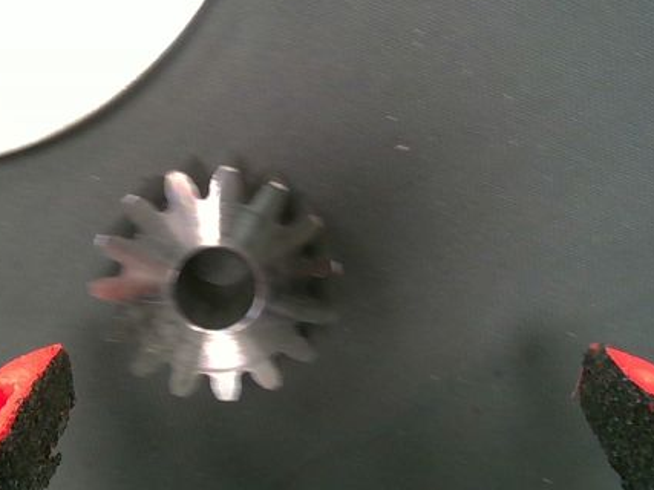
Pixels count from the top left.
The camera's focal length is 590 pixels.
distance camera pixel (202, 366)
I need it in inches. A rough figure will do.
4 in
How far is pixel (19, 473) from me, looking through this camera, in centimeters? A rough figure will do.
8 cm
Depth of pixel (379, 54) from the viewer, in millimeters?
118 mm
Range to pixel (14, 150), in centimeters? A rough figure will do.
11 cm
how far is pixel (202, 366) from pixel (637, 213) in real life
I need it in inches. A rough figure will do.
4 in
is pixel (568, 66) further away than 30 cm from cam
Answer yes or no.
no
